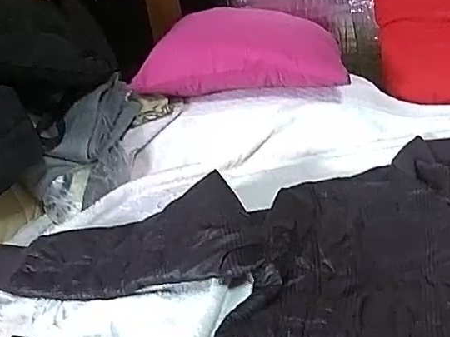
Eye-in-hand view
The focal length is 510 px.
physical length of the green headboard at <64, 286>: No green headboard in view
